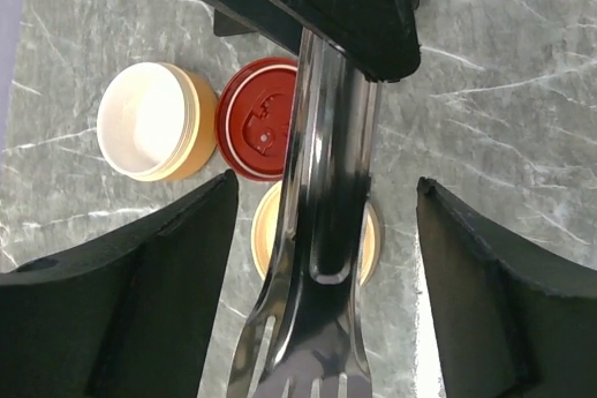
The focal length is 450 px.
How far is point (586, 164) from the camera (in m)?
0.336
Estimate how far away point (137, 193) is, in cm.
48.9
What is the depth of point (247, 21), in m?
0.154
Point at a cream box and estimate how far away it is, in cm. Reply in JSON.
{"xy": [150, 119], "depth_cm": 46.6}
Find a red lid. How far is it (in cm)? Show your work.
Location: (259, 135)
Opposite edges: (245, 177), (261, 59)
Size in pixels = √((261 - 245)² + (177 - 59)²) = 119 px
True size ≈ 11.4 cm
Distance = focal length · true size / size in pixels = 450 · 11.4 / 119 = 43.1 cm
